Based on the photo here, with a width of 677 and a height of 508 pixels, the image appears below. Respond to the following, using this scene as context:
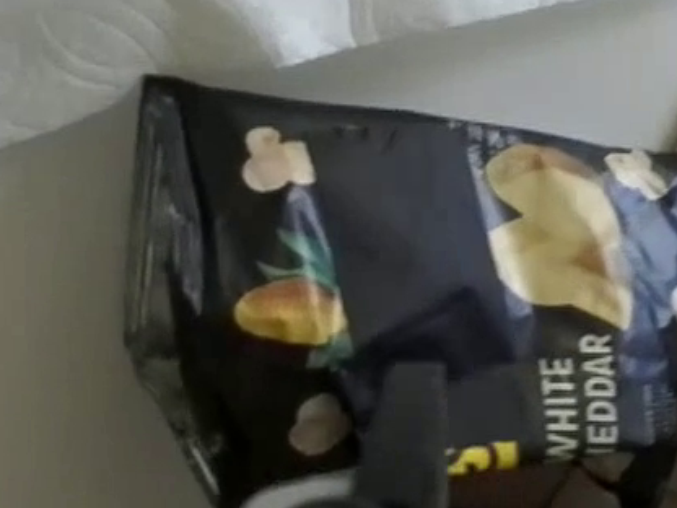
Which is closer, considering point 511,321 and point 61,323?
point 511,321

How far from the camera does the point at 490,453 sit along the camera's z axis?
296mm

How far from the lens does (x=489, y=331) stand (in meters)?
0.306

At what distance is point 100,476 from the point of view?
0.351 meters

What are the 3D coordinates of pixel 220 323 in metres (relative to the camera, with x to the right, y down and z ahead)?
(-0.026, 0.016, 0.284)

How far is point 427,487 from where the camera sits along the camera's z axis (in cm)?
13.1

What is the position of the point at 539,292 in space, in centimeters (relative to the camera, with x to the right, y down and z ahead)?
(5.4, 1.0, 31.5)

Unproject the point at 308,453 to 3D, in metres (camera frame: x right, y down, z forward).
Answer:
(-0.007, 0.049, 0.294)

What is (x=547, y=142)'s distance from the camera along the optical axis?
33.3 centimetres

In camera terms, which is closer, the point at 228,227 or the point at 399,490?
the point at 399,490

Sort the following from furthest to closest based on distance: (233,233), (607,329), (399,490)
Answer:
(607,329)
(233,233)
(399,490)

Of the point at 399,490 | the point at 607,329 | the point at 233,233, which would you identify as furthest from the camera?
the point at 607,329

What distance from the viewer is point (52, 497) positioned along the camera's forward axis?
1.144 feet

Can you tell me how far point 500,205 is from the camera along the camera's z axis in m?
0.320

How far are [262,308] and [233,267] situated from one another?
0.47 inches

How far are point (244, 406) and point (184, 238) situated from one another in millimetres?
42

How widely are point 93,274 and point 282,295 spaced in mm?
69

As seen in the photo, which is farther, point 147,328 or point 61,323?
point 61,323

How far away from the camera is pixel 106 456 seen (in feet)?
1.145

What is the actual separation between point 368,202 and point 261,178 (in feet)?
0.090

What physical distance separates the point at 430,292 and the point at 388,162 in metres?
0.036

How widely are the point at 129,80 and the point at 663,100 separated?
16.4 cm

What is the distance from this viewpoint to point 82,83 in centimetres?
30.1
